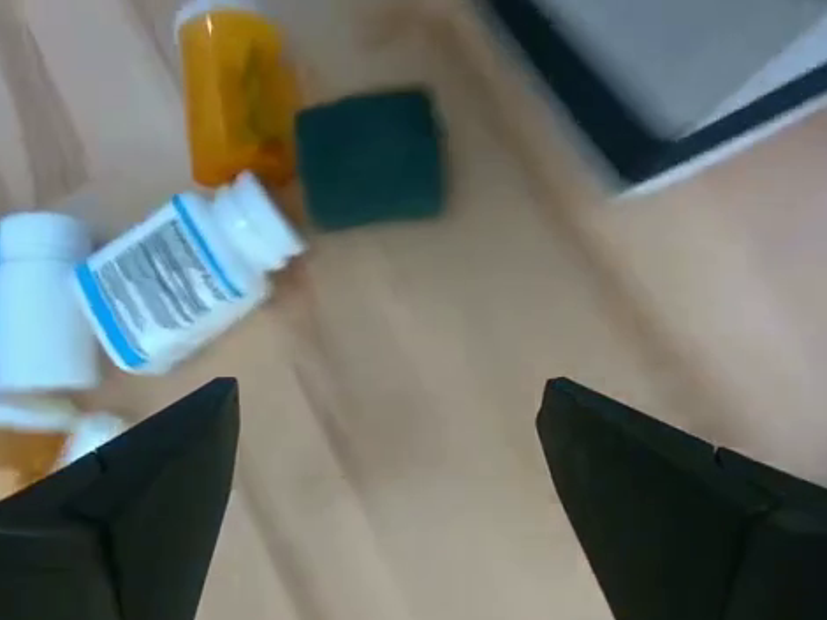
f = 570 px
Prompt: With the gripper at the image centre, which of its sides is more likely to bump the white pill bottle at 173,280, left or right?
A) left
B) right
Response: A

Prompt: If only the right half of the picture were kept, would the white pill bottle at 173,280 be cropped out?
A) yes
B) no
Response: A

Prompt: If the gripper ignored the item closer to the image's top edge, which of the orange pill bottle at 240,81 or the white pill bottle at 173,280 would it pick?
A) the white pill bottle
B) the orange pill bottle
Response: A

